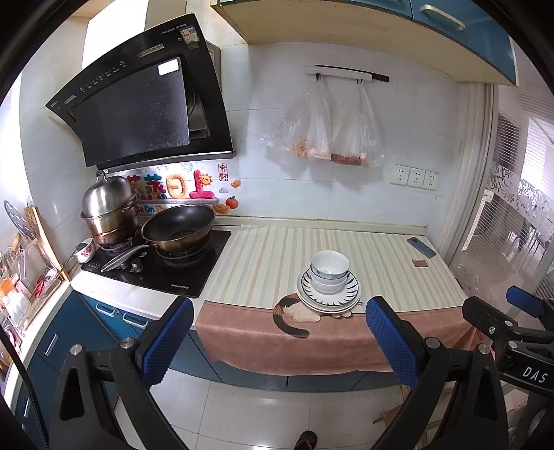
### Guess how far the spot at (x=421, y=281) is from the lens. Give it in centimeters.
About 65.2 centimeters.

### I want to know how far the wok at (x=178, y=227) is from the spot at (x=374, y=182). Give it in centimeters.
approx 85.0 centimeters

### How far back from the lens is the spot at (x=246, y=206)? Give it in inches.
Its depth is about 37.5 inches.

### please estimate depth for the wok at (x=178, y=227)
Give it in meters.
Somewhere near 0.825 meters.

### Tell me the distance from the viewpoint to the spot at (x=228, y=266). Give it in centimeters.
The camera is 75.2 centimeters from the spot at (x=228, y=266).

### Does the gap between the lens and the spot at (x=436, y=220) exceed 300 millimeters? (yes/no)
Yes

